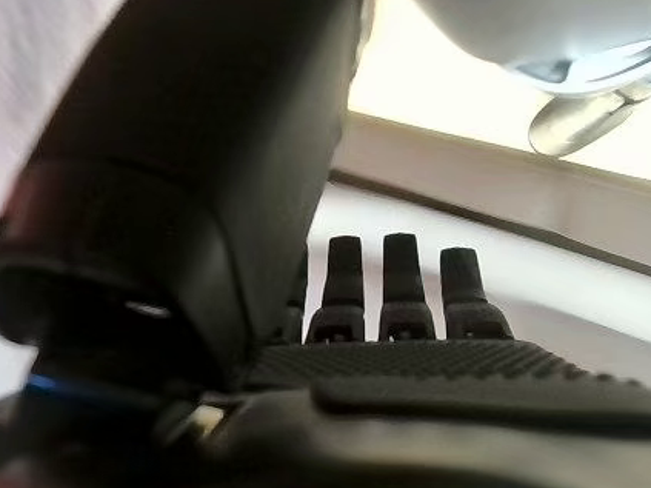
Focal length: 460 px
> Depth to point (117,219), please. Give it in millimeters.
approx. 48 mm
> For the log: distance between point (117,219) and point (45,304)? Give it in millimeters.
approx. 15 mm
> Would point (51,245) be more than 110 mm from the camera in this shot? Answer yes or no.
no
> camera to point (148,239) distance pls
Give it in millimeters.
approx. 48 mm
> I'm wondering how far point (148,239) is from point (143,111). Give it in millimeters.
approx. 15 mm
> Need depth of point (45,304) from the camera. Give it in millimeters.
approx. 54 mm
